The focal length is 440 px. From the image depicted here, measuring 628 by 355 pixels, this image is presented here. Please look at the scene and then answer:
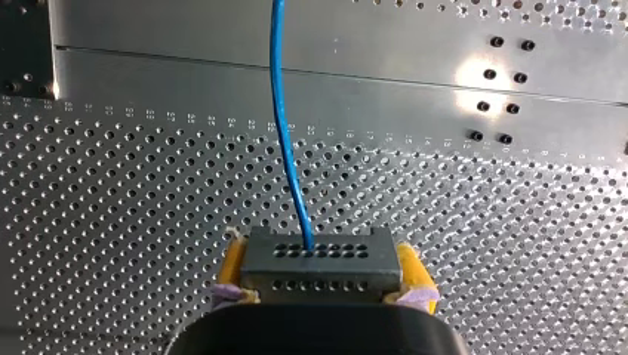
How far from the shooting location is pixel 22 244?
1.587 feet

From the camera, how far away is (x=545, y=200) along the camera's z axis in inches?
18.66

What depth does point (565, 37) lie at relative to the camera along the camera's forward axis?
423 mm

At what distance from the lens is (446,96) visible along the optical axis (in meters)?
0.44

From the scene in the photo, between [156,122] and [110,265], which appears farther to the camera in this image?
[110,265]

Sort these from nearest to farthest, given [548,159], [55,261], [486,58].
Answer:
[486,58] → [548,159] → [55,261]

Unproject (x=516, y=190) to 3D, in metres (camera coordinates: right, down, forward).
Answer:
(0.211, 0.000, 0.471)

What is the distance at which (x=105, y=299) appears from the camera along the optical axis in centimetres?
50.9

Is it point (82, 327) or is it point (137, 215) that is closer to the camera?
point (137, 215)

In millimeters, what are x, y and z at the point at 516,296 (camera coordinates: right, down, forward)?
(228, 121, 510)

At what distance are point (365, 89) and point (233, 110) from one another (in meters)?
0.13

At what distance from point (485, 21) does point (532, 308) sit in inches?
12.68

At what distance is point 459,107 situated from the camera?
442 millimetres

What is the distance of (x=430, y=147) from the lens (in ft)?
1.49

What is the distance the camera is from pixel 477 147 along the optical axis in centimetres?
45.5

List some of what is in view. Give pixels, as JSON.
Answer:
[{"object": "connector", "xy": [319, 259]}]

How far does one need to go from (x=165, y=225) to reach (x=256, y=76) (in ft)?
0.62

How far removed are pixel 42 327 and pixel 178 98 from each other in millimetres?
319
